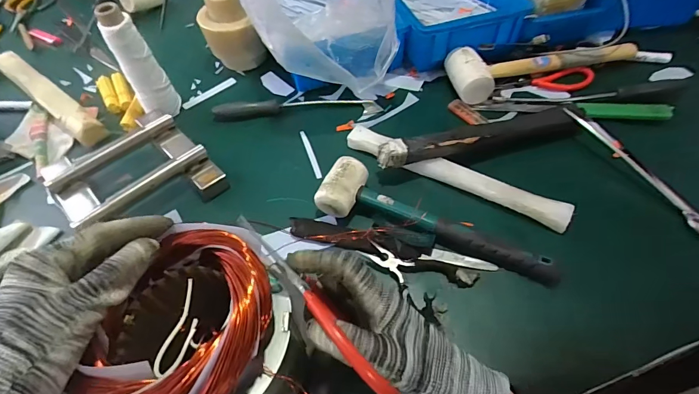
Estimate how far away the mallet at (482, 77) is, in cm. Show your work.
Edges: (445, 67), (667, 62)
Physical size parallel to the image plane ≈ 35.6 cm
Size in pixels = √((667 - 445)² + (67 - 62)²) = 222 px
Focal length ≈ 390 px
Distance = focal length · physical size / size in pixels = 390 · 35.6 / 222 = 62.5 cm
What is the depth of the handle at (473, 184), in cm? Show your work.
Edges: (346, 137), (571, 220)
Physical size parallel to the image plane ≈ 31.7 cm
Size in pixels = √((571 - 346)² + (220 - 137)²) = 240 px
Distance = focal length · physical size / size in pixels = 390 · 31.7 / 240 = 51.5 cm
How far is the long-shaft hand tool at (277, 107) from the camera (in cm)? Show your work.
Edges: (213, 116), (370, 101)
Physical size parallel to the image plane ≈ 25.1 cm
Size in pixels = √((370 - 213)² + (116 - 101)²) = 158 px
Distance = focal length · physical size / size in pixels = 390 · 25.1 / 158 = 62.0 cm
